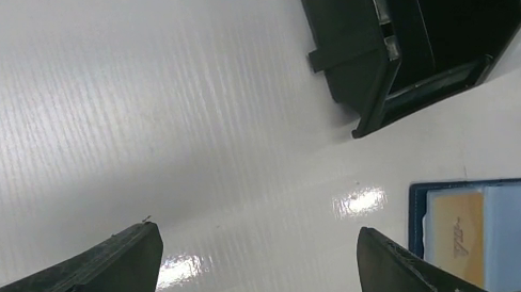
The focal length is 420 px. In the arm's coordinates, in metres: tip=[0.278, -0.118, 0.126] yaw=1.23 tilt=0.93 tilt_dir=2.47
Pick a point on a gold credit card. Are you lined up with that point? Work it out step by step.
Gold credit card: pixel (456, 214)
Spot straight below the gripper: (189, 206)
Error right in the image ≈ 0.213 m
Error up in the image ≈ -0.012 m
Image right, in the arm's axes = (cos(yaw), sin(yaw)) = (cos(1.23), sin(1.23)) = (0.334, 0.942)
Image up, in the arm's axes = (-sin(yaw), cos(yaw)) = (-0.942, 0.334)
Move = error right * image right + error up * image up = 0.213 * (0.334, 0.942) + (-0.012) * (-0.942, 0.334) = (0.082, 0.197) m
Goal = tip + move = (0.278, -0.118) + (0.082, 0.197) = (0.360, 0.079) m
Distance to move = sqrt(0.082^2 + 0.197^2) = 0.213 m
Lined up (within 0.02 m)? 0.213 >= 0.02, so no
